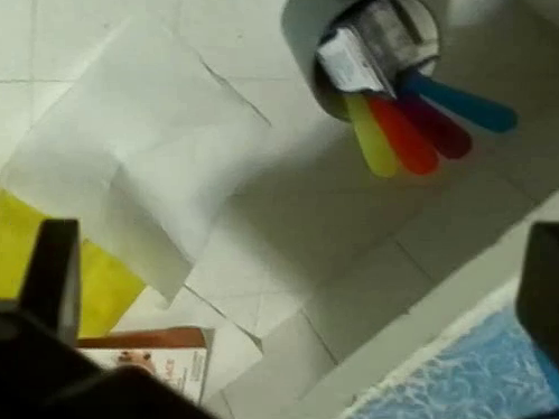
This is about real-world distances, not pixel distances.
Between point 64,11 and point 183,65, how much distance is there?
10.2cm

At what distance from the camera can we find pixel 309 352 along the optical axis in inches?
30.28

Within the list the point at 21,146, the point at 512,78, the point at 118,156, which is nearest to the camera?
the point at 21,146

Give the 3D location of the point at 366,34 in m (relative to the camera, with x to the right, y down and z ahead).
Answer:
(0.054, -0.112, 0.533)

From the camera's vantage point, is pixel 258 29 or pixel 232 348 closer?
pixel 258 29

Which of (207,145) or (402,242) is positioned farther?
(402,242)

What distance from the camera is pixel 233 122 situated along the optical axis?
0.671 m

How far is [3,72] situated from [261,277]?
0.310 metres

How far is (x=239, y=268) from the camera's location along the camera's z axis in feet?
2.470

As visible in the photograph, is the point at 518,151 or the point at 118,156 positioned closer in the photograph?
the point at 118,156

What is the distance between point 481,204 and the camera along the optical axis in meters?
0.762

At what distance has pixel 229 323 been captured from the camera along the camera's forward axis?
0.784 m

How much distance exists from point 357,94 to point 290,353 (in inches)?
11.34

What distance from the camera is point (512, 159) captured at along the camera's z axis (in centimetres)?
77.1

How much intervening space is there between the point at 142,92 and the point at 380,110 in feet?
0.584

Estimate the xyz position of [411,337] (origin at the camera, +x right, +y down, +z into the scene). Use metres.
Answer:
(0.051, 0.051, 0.343)

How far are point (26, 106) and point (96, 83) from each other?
0.057 m

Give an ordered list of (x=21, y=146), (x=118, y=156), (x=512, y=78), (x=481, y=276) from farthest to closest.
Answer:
(x=512, y=78) > (x=118, y=156) > (x=21, y=146) > (x=481, y=276)

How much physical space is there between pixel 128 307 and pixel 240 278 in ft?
0.350

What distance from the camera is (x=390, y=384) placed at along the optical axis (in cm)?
34.1

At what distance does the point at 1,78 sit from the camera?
22.92 inches

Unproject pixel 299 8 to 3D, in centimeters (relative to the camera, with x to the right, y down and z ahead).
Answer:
(1.4, -14.7, 60.5)

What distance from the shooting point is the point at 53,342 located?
0.364 feet
